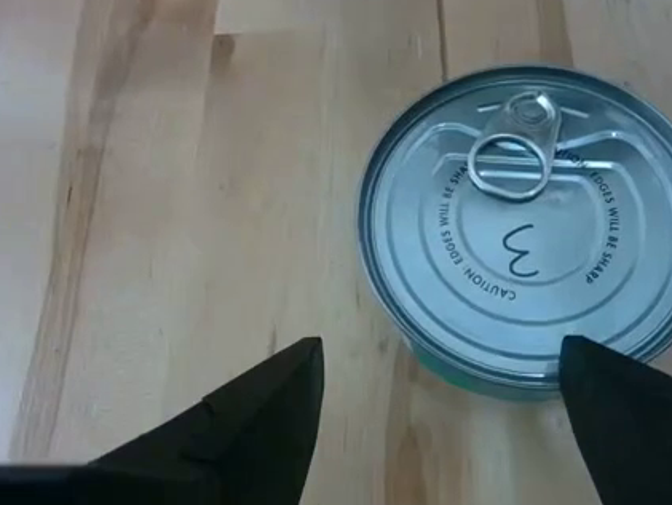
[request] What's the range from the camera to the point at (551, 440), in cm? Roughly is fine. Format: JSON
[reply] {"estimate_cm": 13}
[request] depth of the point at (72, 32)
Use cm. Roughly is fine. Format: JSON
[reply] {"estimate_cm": 22}
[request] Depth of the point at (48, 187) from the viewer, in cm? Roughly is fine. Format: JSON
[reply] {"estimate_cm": 19}
